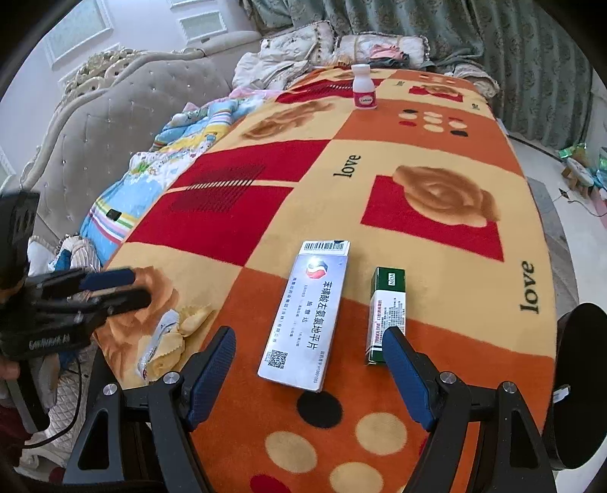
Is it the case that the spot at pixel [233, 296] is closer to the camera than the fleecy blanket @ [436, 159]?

yep

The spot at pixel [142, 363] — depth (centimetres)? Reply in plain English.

The spot at pixel [142, 363] has a depth from the camera of 17.9 centimetres.

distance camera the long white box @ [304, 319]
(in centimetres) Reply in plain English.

The camera sees the long white box @ [304, 319] at a depth of 16.9 centimetres.

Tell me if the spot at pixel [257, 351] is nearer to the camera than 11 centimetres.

nope

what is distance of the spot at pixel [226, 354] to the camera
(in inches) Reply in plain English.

The spot at pixel [226, 354] appears at a camera distance of 4.0 inches.

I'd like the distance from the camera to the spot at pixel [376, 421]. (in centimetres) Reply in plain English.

In this image, the depth of the spot at pixel [376, 421] is roughly 13.2 centimetres.

